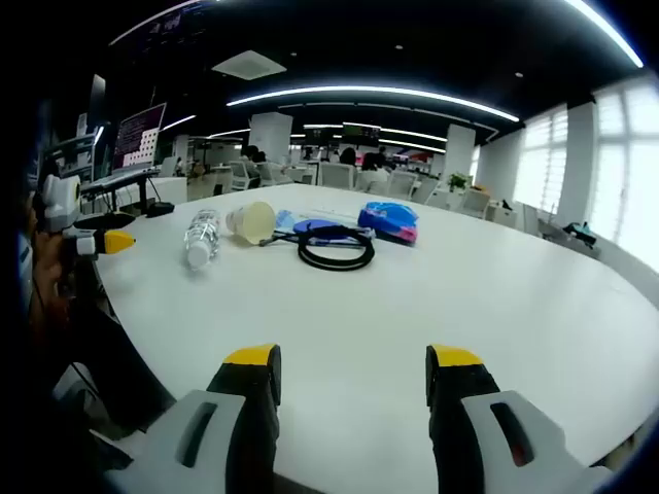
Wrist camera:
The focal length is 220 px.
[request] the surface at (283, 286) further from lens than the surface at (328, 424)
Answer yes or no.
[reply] Yes
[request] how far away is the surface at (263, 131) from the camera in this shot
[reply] ~482.6 cm
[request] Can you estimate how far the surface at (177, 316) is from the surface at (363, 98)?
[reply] ~553.2 cm
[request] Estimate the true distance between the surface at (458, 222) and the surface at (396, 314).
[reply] ~73.6 cm
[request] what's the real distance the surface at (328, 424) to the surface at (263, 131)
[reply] ~617.6 cm
